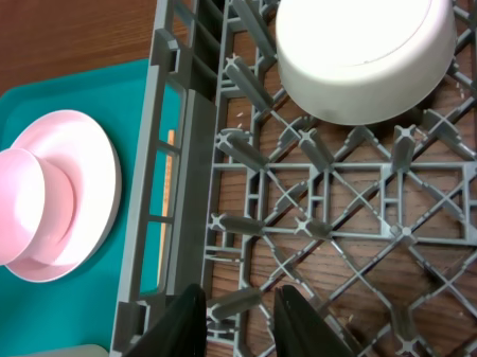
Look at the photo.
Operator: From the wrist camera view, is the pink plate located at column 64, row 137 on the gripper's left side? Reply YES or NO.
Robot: YES.
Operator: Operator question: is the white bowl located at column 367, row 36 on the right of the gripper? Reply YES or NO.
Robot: YES.
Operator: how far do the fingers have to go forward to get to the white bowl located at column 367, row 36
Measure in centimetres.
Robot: 13.5
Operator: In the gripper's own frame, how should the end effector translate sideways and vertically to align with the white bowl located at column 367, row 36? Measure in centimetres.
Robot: right: 7.1 and up: 6.3
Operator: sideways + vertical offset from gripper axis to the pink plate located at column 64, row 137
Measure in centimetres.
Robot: left: 20.3 and down: 5.1
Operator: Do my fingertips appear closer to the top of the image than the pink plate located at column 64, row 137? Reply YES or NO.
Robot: NO.
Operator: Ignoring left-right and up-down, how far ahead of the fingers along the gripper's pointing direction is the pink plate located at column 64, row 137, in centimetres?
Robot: 30.4
